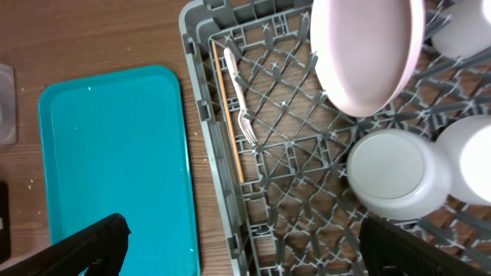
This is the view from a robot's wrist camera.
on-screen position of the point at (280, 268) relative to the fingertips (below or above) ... below
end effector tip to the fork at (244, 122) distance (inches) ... 12.8
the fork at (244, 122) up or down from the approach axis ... down
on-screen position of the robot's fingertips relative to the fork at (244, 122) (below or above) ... below
